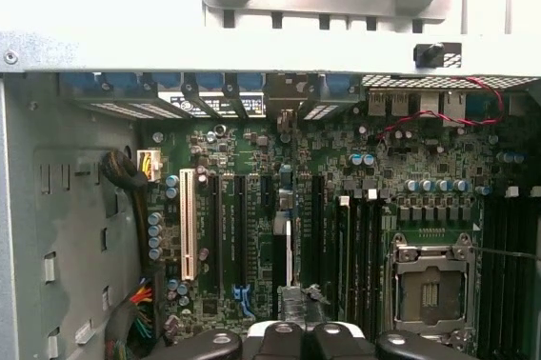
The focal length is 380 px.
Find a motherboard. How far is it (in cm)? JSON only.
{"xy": [353, 207], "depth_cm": 29.6}
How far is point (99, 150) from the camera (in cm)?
23.1
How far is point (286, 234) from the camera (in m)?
0.230
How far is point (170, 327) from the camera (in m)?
0.298
